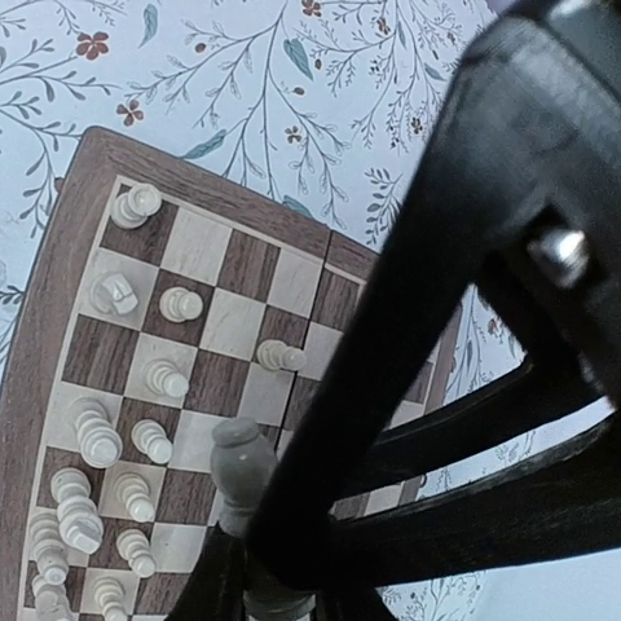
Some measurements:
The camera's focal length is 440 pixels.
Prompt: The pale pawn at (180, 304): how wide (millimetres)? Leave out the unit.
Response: 20

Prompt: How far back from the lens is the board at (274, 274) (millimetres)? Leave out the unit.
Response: 229

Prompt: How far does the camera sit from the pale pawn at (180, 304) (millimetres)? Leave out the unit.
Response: 197

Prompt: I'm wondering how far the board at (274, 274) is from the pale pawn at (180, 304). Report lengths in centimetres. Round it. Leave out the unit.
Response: 6

